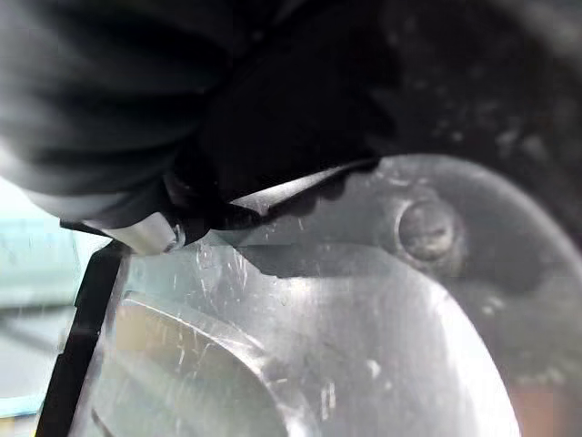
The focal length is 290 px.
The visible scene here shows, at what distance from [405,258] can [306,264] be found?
0.030m

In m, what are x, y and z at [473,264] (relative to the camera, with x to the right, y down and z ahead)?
(0.042, 0.007, 0.062)

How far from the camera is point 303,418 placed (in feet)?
0.284

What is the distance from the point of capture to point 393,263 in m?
0.075

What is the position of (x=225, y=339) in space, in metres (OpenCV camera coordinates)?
(-0.019, 0.040, 0.107)

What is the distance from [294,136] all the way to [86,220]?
5.9 centimetres

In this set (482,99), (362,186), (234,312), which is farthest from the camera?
(234,312)

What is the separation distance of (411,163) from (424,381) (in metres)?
0.050

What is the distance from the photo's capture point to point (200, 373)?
0.367ft

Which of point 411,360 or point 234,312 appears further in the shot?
point 234,312

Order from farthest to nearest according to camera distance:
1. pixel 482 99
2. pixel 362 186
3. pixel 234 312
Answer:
pixel 234 312, pixel 362 186, pixel 482 99

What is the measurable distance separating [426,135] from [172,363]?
0.413ft

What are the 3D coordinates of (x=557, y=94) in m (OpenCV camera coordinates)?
(0.048, -0.024, 0.048)

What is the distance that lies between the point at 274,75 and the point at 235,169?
3.2cm

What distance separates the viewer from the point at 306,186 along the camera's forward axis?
0.278ft

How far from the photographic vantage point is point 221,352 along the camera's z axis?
0.109m

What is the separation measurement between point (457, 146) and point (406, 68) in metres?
0.020

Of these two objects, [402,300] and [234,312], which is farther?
[234,312]

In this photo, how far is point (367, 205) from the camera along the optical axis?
0.252ft

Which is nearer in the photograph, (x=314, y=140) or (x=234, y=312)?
(x=314, y=140)

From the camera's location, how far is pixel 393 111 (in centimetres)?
6.4

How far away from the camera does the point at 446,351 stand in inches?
2.53

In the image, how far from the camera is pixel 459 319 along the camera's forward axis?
0.064 meters
